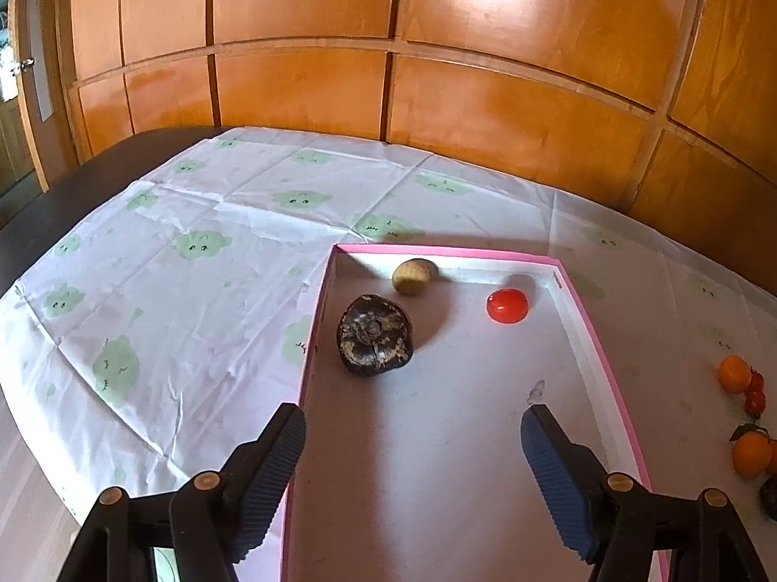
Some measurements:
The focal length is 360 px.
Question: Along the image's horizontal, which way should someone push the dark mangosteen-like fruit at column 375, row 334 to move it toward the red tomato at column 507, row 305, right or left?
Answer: right

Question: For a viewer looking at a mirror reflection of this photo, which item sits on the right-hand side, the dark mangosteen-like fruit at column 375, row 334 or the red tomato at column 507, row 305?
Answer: the dark mangosteen-like fruit

